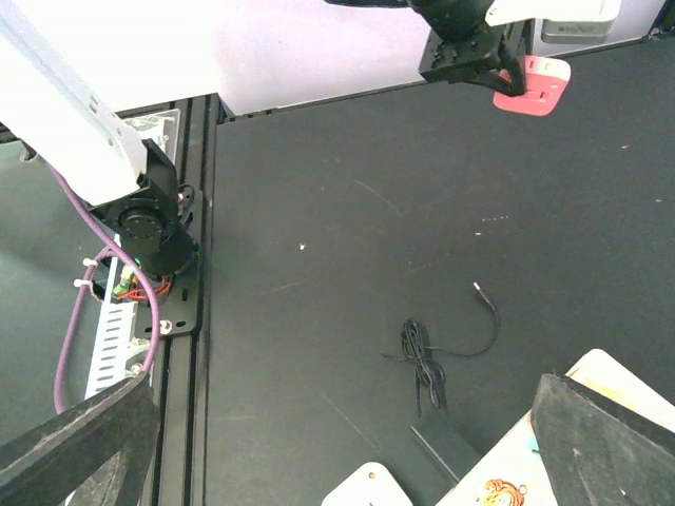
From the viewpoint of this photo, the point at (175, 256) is 449 mm away.
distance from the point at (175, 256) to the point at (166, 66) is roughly 361 mm
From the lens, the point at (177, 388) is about 414 mm away.
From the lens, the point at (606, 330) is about 389 mm away.
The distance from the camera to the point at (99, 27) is 587 mm.
